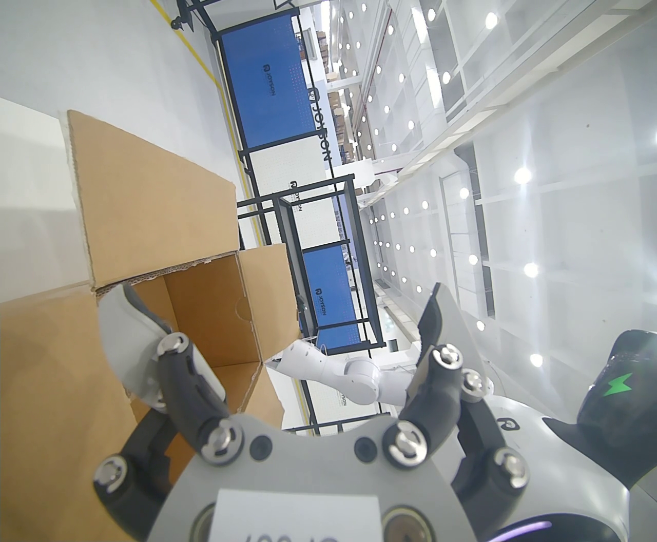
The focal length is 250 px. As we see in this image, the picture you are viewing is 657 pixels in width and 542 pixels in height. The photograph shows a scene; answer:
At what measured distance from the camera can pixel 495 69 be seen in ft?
10.36

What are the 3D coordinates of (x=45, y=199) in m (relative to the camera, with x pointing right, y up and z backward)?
(-0.323, 0.091, -0.271)

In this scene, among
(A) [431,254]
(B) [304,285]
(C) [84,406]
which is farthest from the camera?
(A) [431,254]

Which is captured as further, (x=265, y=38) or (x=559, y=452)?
(x=265, y=38)

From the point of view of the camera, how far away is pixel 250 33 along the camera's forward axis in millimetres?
2724

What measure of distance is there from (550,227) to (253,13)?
15.248ft

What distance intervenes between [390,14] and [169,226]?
611.6 centimetres

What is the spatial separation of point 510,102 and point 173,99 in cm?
443.2

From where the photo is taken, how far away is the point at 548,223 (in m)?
3.23

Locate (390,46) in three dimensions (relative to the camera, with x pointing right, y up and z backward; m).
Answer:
(1.526, 4.543, -4.616)

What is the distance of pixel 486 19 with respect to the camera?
2.90 m

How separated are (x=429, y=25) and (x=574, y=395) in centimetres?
619.6

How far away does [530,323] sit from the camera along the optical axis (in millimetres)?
3809

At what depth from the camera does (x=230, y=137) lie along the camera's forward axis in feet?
9.26

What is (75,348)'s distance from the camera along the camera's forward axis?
13.6 cm

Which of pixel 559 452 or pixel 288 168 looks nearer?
pixel 559 452

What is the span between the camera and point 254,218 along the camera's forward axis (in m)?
2.97

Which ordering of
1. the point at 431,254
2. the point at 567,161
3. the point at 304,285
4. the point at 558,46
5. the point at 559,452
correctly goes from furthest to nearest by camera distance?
the point at 431,254 > the point at 567,161 > the point at 558,46 > the point at 304,285 > the point at 559,452

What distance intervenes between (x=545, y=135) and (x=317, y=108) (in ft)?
10.00

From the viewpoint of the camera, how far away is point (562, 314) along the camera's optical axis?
129.50 inches

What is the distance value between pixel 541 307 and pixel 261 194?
4438 mm

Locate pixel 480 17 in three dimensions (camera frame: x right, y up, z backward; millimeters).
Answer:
(2269, 3517, -2982)

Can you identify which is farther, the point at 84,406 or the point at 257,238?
the point at 257,238
